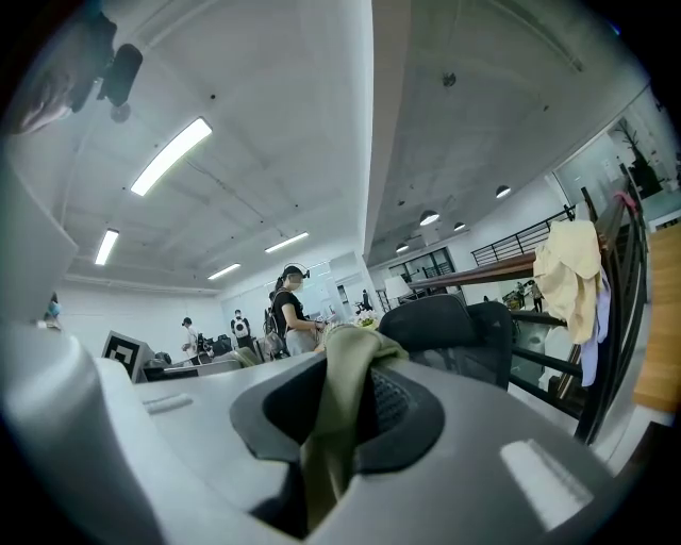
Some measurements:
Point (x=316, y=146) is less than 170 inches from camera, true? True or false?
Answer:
True
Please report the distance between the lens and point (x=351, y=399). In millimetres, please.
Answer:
75
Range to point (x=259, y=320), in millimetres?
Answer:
4690
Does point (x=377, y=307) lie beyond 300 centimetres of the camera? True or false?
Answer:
True
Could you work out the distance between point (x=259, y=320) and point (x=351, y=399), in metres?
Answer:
5.517
